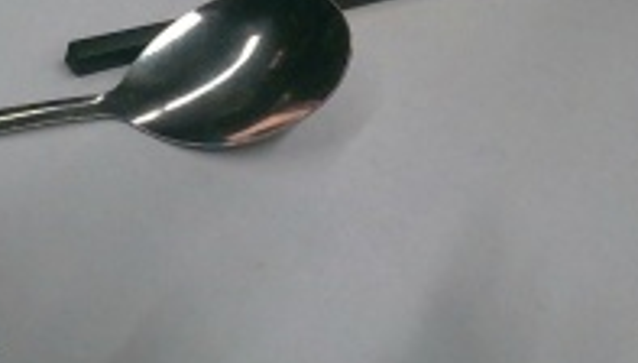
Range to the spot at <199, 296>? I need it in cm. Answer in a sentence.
It's roughly 13.2 centimetres from the lens.

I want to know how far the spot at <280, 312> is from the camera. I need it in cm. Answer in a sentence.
It's about 13.4 centimetres away.

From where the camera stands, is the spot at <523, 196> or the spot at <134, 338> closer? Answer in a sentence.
That would be the spot at <134, 338>.

